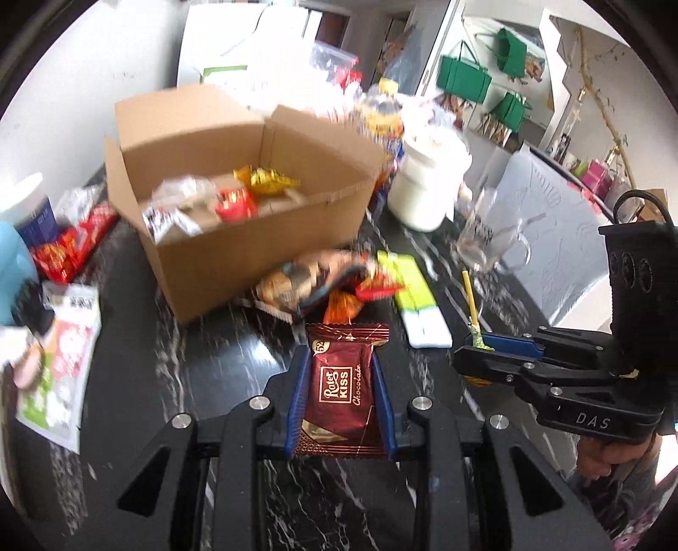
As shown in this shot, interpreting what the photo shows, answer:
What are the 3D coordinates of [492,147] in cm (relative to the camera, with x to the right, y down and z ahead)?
(125.9, -113.2, 162.0)

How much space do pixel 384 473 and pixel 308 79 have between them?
0.751m

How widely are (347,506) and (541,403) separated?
136 millimetres

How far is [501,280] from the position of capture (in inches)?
14.39

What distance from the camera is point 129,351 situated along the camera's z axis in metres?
0.158

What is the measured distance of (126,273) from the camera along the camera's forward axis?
0.203 m

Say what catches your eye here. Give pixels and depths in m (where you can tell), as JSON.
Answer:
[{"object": "white pot", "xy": [428, 187], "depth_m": 0.322}, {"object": "drink bottle", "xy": [382, 119], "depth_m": 0.322}, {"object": "glass mug", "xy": [487, 242]}, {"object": "open cardboard box", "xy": [237, 212]}, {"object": "black marble table", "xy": [212, 382], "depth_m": 0.167}]

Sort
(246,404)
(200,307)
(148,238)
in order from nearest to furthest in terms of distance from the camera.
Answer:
(246,404) < (148,238) < (200,307)

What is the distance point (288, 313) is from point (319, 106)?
503mm

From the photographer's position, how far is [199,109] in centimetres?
30.8

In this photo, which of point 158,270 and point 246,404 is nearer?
point 246,404

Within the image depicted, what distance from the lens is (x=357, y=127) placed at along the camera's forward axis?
0.335m

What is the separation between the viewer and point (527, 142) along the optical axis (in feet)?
3.953

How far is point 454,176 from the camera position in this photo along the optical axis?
0.986 ft

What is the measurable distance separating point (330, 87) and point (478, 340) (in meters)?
0.666

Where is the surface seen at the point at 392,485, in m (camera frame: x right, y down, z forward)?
(0.040, 0.143, 0.145)

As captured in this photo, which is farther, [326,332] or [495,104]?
[495,104]

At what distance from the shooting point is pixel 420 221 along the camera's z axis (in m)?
0.369
